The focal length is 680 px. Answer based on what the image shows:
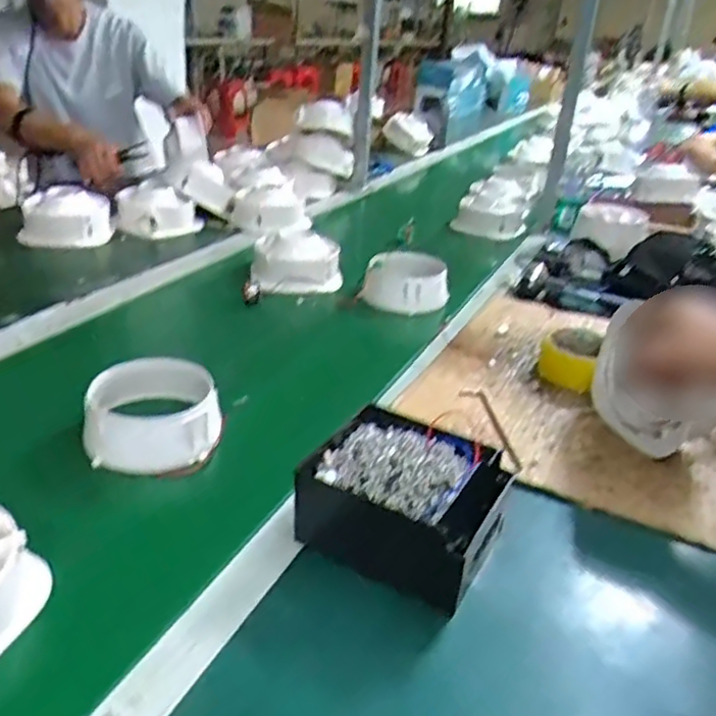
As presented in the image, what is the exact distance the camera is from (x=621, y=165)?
169.9 cm

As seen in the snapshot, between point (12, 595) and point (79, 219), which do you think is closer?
point (12, 595)

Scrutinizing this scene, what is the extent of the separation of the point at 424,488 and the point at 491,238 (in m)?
1.037

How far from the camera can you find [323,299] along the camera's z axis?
1.022 meters

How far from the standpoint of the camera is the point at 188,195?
4.067 feet

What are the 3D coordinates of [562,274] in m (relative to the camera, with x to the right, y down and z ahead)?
(0.350, -0.142, 1.167)

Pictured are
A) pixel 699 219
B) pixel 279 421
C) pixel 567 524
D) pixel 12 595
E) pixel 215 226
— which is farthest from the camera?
pixel 699 219

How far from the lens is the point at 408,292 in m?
1.012

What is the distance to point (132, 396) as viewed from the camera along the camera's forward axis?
643mm

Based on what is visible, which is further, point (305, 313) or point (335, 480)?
point (305, 313)

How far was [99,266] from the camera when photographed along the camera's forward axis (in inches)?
44.18

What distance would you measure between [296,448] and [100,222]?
50.9 cm

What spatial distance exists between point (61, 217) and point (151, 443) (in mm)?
630

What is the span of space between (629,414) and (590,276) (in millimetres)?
520

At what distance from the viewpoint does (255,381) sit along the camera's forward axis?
39.37 inches

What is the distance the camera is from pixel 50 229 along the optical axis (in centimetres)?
109.0

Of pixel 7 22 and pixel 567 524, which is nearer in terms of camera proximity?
pixel 567 524

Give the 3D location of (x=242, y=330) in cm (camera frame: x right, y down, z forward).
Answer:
(-16.9, -3.9, 99.5)

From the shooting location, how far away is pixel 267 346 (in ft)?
3.300

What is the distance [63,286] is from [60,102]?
0.870 meters

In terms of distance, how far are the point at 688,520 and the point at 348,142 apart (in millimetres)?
1203

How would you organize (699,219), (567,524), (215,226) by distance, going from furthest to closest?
(699,219)
(215,226)
(567,524)

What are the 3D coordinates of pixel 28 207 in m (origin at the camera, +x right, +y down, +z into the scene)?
(-0.545, -0.248, 1.125)
